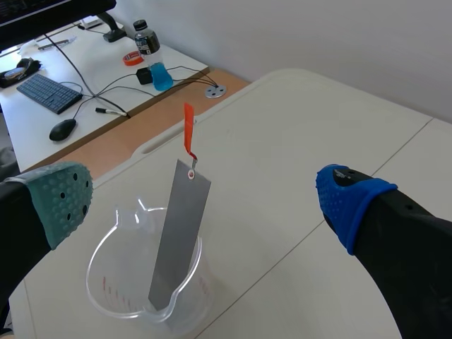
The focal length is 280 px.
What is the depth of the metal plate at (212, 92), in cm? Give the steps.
Real span ≈ 7.3 cm
Opposite edges: (205, 91), (226, 91)
Apparent span = 226 - 205 = 21 px
Distance from the camera = focal length × real span / apparent span = 280 × 7.3 / 21 = 97.3 cm
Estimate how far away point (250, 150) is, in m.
0.398
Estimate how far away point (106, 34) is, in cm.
139.1
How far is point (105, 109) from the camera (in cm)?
93.6
